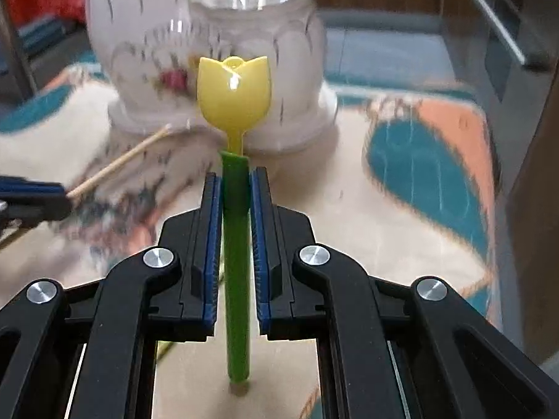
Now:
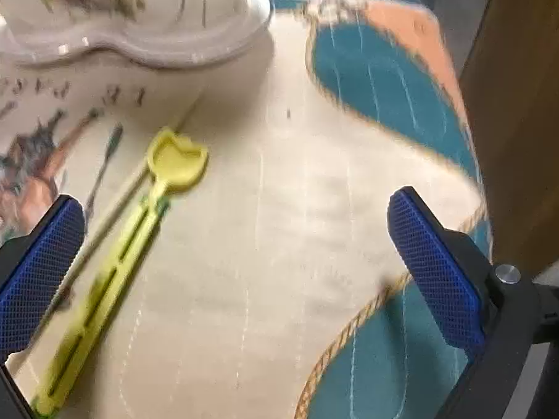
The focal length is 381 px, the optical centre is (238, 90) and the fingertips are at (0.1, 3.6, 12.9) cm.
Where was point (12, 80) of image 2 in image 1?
[122, 145]
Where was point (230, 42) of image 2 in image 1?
[302, 134]
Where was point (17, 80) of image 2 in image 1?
[127, 145]
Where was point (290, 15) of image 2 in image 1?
[356, 110]
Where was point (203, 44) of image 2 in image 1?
[280, 136]
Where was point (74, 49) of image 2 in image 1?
[177, 129]
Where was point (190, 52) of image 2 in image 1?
[269, 141]
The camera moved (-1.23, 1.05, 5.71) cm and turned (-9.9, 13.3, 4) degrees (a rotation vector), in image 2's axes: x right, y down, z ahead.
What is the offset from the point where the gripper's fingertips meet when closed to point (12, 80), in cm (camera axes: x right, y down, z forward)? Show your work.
Match in image 1: (122, 145)
Lens distortion: too large to triangulate
Depth by eye ≈ 21.7 cm
Right of the camera ≈ -14.7 cm
Down from the camera ≈ -0.7 cm
From the fingertips = (right, down, depth) - fingertips = (-14.7, -0.7, 21.7) - (0.1, 3.6, 12.9) = (-14.8, -4.3, 8.8) cm
Is that point where the fingertips would close? no
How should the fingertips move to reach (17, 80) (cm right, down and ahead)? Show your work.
Match in image 1: (127, 145)
Lens distortion: too large to triangulate
Depth by eye ≈ 21.6 cm
Right of the camera ≈ -14.2 cm
Down from the camera ≈ -0.7 cm
From the fingertips = (right, down, depth) - fingertips = (-14.2, -0.7, 21.6) - (0.1, 3.6, 12.9) = (-14.3, -4.3, 8.7) cm
Is that point where the fingertips would close? no
